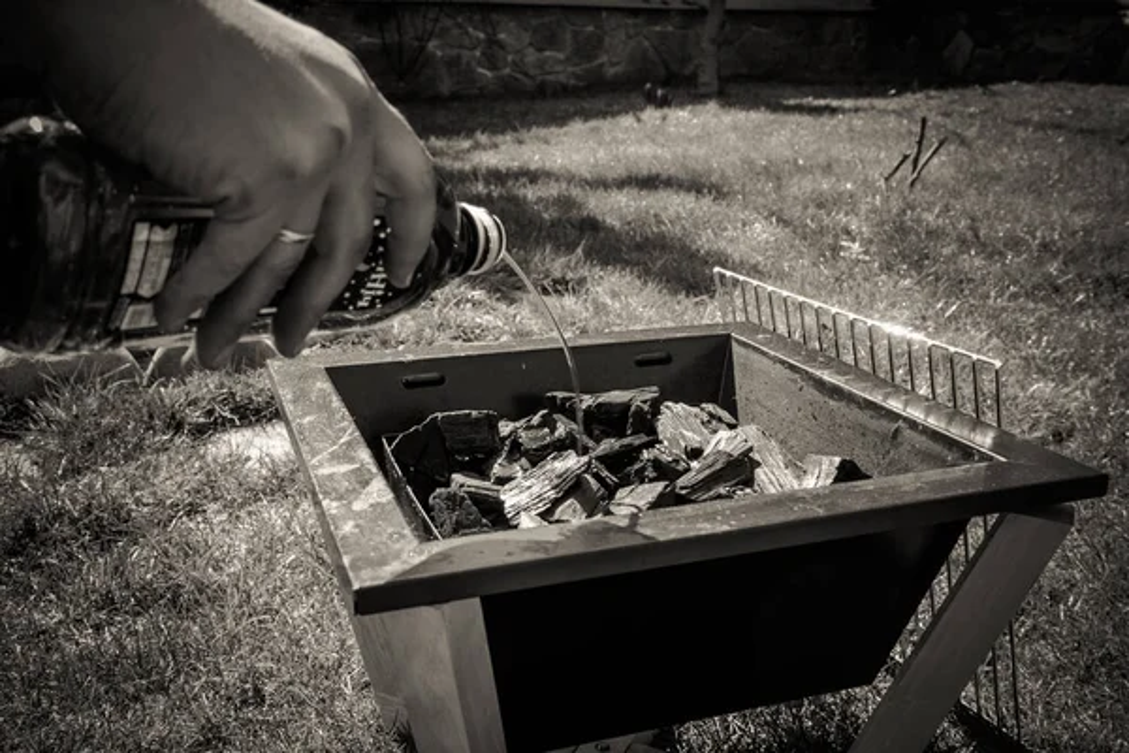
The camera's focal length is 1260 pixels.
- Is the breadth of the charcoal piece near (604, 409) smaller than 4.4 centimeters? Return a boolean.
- true
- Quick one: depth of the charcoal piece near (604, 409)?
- It's 952 millimeters away.
